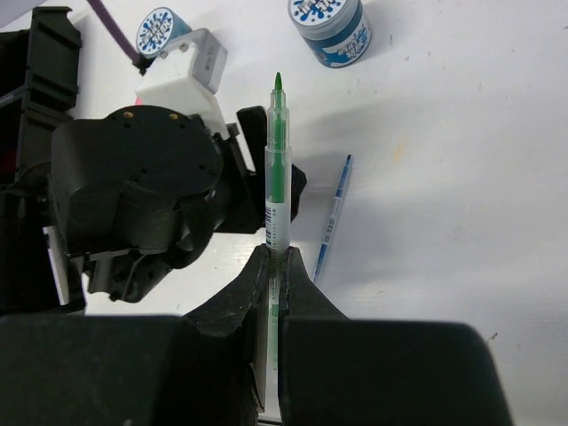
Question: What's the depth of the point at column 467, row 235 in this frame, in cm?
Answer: About 29.5 cm.

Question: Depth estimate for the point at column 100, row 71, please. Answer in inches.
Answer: Estimated at 22.2 in.

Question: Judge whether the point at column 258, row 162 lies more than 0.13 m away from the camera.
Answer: Yes

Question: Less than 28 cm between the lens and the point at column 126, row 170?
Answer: Yes

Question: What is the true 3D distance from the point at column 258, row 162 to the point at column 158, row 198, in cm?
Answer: Around 13.2 cm.

